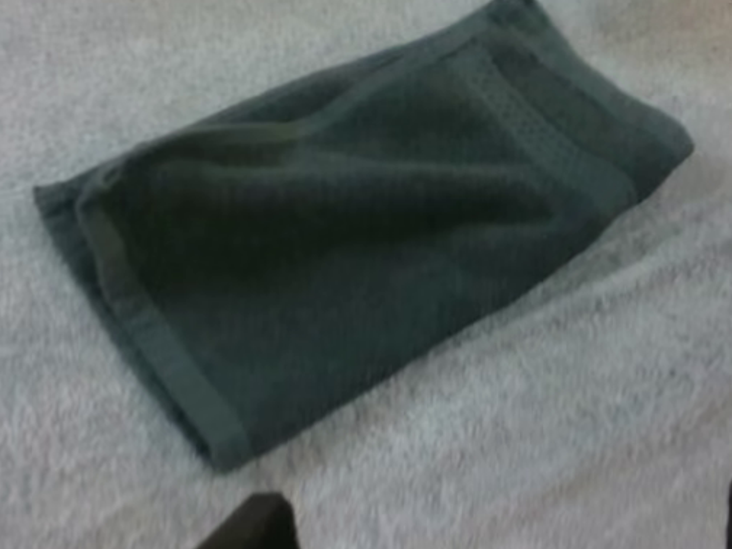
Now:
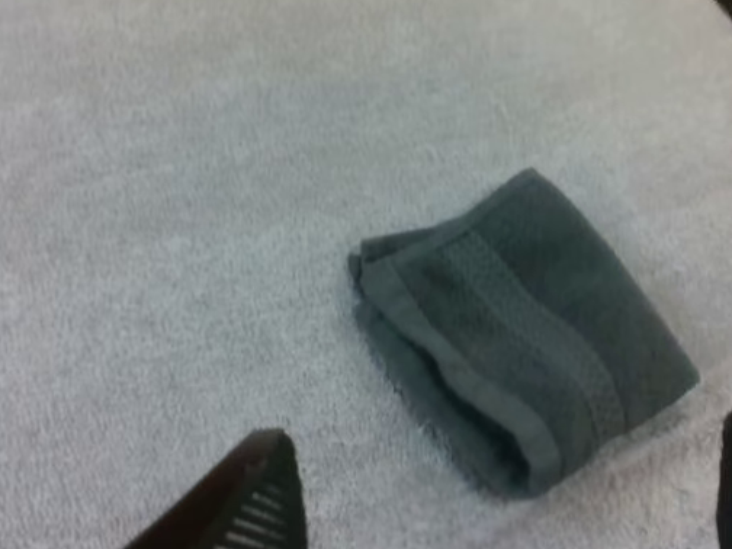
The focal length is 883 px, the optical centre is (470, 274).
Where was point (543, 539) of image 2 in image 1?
[528, 357]
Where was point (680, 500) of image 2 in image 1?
[667, 323]
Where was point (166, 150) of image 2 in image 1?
out of view
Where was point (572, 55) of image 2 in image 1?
out of view
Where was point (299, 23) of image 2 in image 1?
out of view
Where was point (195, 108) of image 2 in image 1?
out of view
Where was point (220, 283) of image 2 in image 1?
[191, 90]
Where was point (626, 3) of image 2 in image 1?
out of view
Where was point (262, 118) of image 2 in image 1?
out of view
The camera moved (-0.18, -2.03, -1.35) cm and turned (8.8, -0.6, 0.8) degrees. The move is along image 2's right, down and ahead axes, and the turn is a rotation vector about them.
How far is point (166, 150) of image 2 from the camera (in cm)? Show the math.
Match in image 1: out of view, so can't triangulate
Depth ≈ 39.9 cm
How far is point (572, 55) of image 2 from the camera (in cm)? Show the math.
Match in image 1: out of view, so can't triangulate
Depth ≈ 53.5 cm
